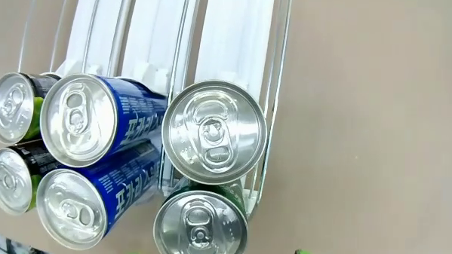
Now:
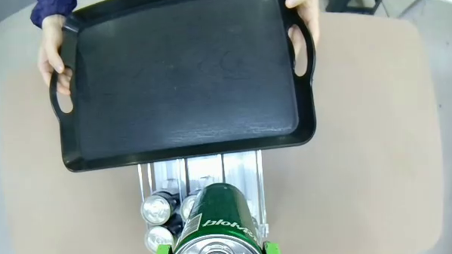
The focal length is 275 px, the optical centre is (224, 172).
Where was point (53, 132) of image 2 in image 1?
out of view
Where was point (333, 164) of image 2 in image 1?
[402, 113]
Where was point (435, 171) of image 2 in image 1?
out of view
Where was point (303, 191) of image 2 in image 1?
[342, 146]
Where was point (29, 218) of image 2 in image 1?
out of view
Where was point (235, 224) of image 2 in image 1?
moved
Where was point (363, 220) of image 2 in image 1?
[416, 224]
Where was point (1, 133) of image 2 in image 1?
out of view
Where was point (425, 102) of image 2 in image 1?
out of view
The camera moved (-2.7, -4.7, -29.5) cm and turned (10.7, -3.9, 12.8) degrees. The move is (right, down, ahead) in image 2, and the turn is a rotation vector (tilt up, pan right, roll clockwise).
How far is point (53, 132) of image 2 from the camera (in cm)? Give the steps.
Same point in image 1: out of view, so can't triangulate
Depth ≈ 58.8 cm
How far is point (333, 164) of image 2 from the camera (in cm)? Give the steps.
Same point in image 1: (402, 113)
Lens distortion: too large to triangulate
Depth ≈ 55.5 cm
